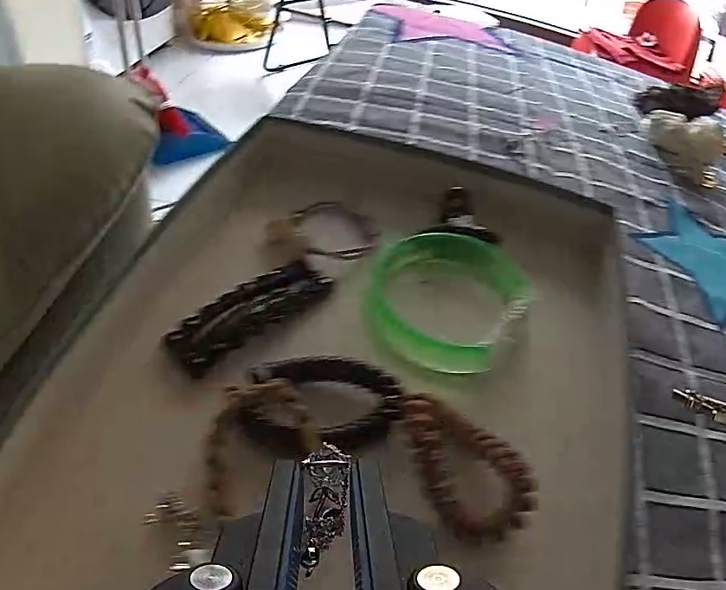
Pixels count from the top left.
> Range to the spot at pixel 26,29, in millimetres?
728
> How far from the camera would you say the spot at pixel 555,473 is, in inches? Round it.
8
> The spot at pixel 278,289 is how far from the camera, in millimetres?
238
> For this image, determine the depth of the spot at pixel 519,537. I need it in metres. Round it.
0.17
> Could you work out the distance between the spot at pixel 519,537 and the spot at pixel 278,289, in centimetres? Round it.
15
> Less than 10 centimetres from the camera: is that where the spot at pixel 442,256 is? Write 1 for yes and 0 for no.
0
